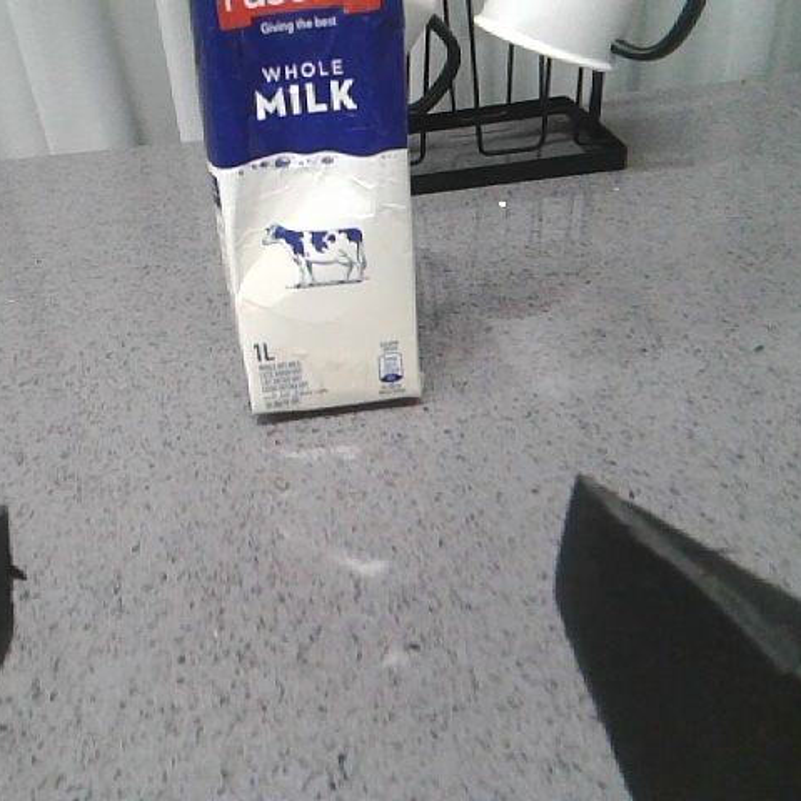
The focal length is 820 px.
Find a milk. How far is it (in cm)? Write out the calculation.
Location: (302, 75)
Opposite edges: (218, 207), (409, 198)
Size in pixels = sqrt((409 - 218)^2 + (207 - 198)^2) = 191 px
Real size: about 7.1 cm
Depth = focal length * real size / size in pixels = 820 * 7.1 / 191 = 30.5 cm
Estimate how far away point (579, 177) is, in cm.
54.6
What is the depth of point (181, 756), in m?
0.23
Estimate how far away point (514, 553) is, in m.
0.28
